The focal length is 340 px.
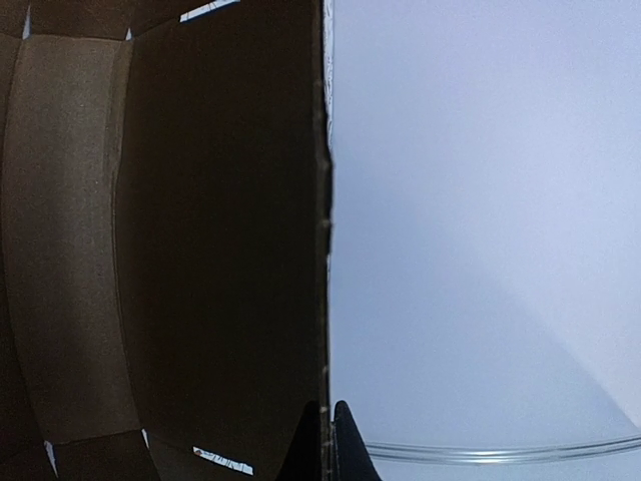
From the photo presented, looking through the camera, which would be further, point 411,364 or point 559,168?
point 411,364

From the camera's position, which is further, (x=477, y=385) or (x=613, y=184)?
(x=477, y=385)

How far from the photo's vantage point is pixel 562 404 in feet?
1.952

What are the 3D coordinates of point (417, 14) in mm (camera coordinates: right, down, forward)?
(187, -439, 554)

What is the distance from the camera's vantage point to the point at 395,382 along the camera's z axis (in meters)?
0.684

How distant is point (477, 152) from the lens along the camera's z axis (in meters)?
0.576

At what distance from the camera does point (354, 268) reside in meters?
0.667

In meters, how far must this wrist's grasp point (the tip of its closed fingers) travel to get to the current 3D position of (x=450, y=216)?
0.574

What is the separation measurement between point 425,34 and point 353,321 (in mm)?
592

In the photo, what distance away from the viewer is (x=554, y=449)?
23.51 inches

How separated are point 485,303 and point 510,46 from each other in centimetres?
51.0

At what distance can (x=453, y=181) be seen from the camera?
23.47 inches

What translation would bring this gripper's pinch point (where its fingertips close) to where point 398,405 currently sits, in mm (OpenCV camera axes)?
(170, 321, 598)

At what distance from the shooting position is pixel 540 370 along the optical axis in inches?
23.66

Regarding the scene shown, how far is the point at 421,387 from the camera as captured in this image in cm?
67.2

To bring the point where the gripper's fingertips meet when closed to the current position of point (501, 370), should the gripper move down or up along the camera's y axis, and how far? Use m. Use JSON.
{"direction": "down", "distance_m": 0.228}

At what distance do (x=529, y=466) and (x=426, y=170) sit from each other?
2.406 ft

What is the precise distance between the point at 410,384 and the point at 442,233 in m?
0.331

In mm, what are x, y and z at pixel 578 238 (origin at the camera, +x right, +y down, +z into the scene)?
(509, 1, 546)

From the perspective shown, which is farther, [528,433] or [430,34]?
[528,433]

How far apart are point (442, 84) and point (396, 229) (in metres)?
0.293

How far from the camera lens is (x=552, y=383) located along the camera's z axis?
0.597 meters

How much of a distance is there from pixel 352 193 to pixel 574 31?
595 millimetres

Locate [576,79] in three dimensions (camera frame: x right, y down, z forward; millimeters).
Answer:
(504, -314, 496)
